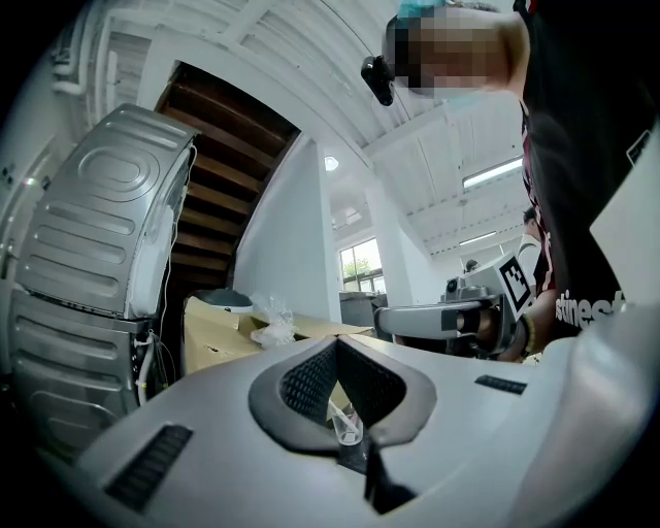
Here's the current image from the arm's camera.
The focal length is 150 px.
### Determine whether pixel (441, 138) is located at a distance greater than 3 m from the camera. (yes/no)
No.

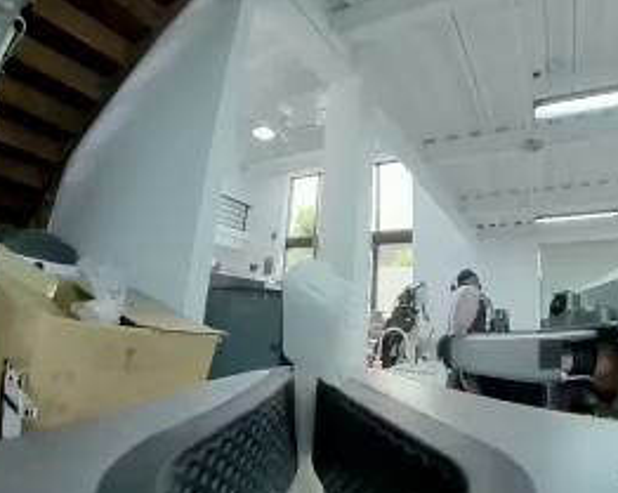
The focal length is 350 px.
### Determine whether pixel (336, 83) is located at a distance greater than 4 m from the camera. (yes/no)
No.

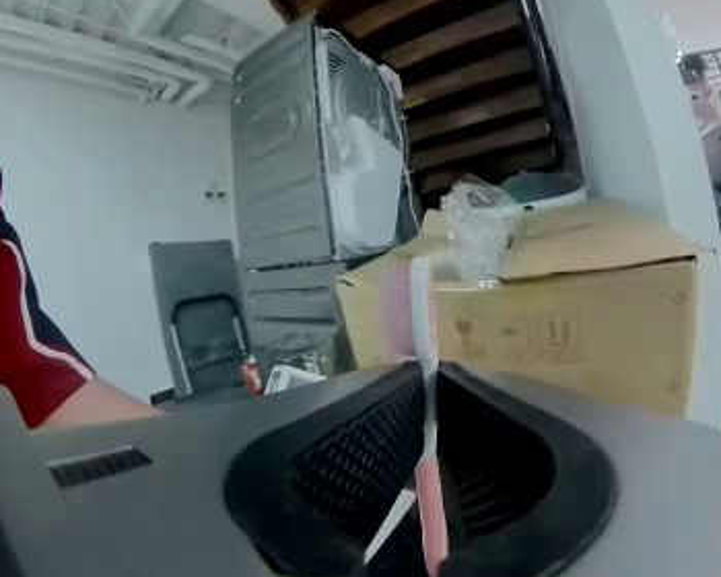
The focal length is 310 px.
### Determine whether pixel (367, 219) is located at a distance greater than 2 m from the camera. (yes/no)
No.

